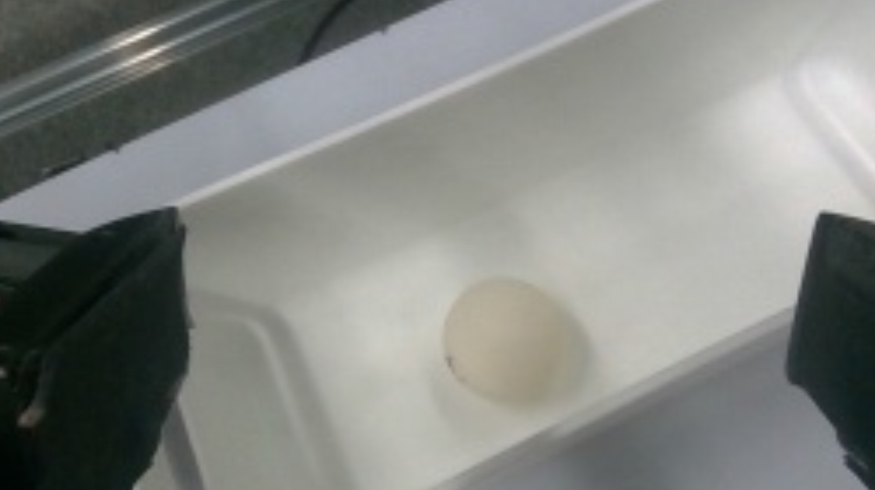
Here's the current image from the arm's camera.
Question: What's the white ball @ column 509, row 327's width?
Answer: 45 mm.

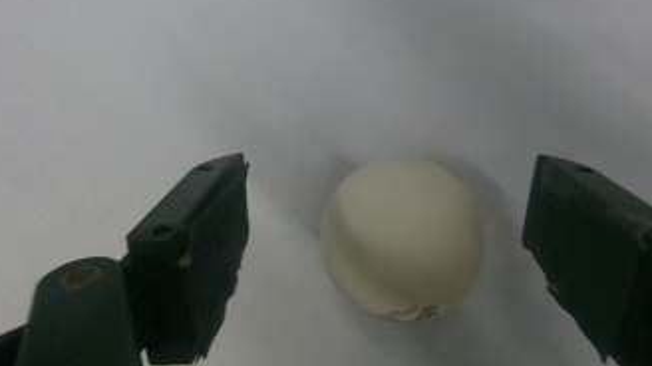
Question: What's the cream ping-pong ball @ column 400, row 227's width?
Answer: 45 mm.

